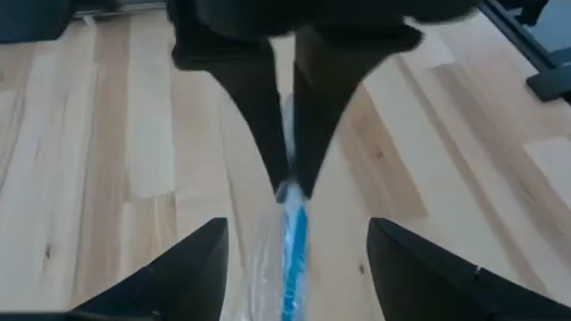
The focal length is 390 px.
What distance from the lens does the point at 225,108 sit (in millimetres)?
362

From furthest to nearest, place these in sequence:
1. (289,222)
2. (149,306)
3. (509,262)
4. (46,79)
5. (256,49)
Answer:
(46,79) > (509,262) > (289,222) > (256,49) > (149,306)

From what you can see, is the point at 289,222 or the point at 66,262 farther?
the point at 66,262

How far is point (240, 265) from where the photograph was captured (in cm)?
26.8

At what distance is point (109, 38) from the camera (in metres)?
0.46

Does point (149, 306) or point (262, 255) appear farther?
point (262, 255)

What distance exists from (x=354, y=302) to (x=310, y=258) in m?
0.04

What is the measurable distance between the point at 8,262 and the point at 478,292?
33.9 cm

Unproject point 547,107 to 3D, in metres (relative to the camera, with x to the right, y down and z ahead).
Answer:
(0.211, -0.043, 0.320)

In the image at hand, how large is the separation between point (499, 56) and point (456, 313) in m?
0.36

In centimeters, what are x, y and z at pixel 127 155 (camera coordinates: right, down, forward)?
(-14.2, -0.5, 34.2)

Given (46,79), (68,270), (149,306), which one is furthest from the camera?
(46,79)

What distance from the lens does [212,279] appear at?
0.08 metres

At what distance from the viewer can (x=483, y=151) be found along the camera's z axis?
0.988 ft

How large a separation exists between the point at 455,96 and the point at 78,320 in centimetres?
35.2

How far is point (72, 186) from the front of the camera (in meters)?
0.33

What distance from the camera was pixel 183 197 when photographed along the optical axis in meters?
0.31

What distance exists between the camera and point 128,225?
29.7 cm

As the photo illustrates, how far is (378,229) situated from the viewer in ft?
0.33

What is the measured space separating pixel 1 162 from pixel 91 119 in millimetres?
91

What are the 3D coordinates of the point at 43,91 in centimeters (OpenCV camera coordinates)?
(-26.5, -7.5, 41.2)

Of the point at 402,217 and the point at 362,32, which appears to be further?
the point at 402,217

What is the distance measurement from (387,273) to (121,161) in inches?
11.82
